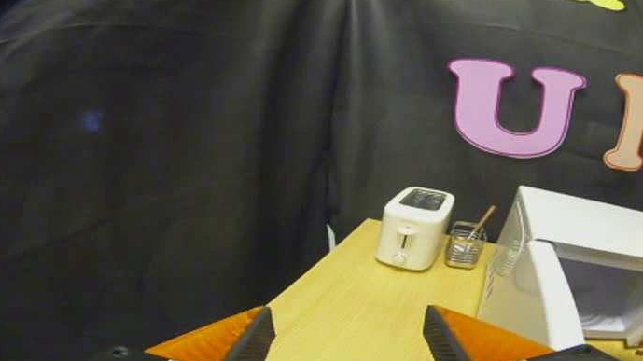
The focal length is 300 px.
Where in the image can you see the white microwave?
(622, 242)

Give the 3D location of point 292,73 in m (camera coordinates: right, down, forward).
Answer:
(-0.077, -0.307, 0.705)

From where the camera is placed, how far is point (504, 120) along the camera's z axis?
0.615 meters

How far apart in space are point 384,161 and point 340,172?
0.445 ft

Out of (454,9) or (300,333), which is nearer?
(300,333)

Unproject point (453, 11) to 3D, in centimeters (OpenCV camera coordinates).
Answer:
(32.6, -51.1, 60.6)

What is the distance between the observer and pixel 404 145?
2.515 feet

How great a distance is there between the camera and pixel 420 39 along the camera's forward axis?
0.678 meters

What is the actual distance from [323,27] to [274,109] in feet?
1.014

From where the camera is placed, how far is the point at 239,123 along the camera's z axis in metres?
0.625

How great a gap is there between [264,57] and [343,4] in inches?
14.04

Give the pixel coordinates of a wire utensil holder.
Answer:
(466, 243)

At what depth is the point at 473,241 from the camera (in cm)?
57.8

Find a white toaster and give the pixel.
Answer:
(414, 229)

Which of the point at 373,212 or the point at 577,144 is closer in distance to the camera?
the point at 577,144

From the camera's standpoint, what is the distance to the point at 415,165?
760 mm

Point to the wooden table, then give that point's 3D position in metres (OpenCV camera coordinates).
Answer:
[352,326], at (0.048, 0.280, 0.449)

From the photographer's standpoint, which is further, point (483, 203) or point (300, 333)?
point (483, 203)

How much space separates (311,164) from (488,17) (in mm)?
670

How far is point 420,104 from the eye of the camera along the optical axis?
72.2 centimetres

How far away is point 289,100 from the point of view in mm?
720
